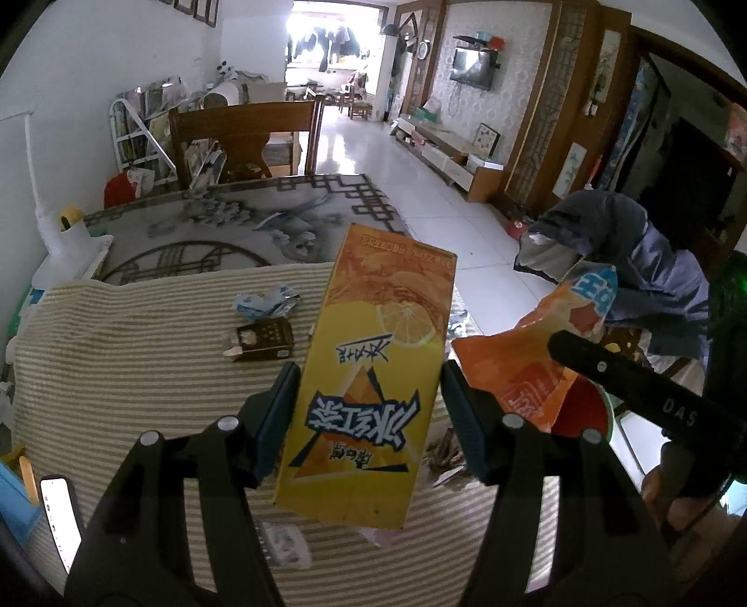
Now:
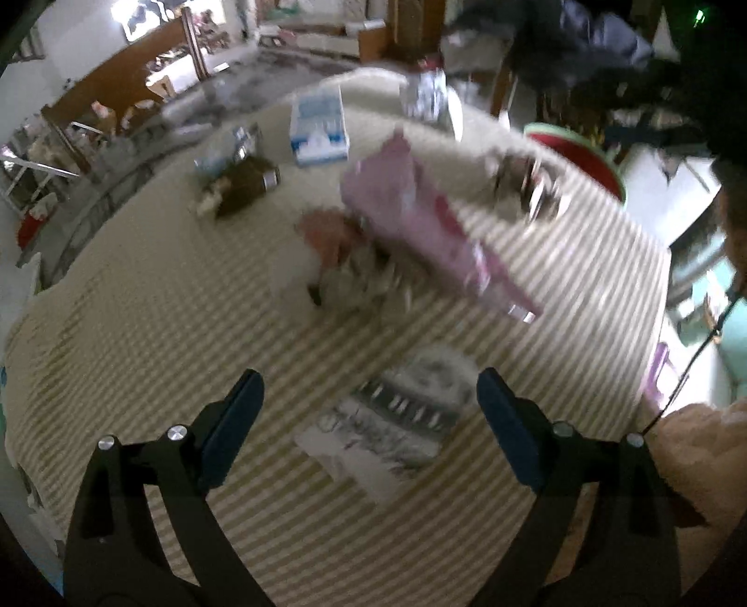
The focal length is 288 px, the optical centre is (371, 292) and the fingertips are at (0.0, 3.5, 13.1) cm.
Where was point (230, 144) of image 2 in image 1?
[273, 298]
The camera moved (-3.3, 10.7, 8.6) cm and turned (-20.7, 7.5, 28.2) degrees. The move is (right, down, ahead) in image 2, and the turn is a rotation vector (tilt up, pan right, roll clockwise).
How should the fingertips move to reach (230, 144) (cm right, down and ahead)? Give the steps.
Match in image 1: (273, 298)
Lens distortion: too large to triangulate
Estimated depth ≈ 23.3 cm
Right of the camera ≈ -14.0 cm
Down from the camera ≈ -14.7 cm
Offset = (right, down, depth) - fingertips = (-14.0, -14.7, 23.3) - (0.0, 3.5, 13.1) = (-14.0, -18.2, 10.2) cm
Between the fingers? no
